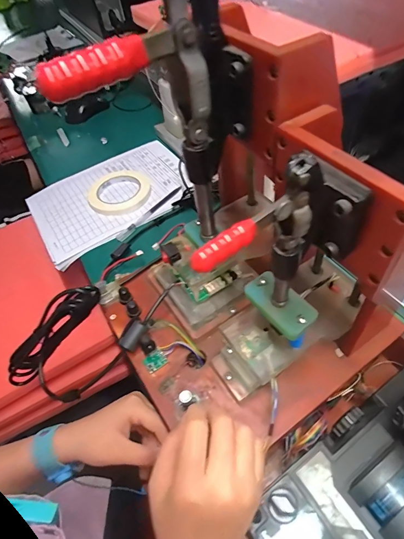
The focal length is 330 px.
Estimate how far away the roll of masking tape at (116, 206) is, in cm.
62.1
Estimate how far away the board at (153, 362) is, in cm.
33.9
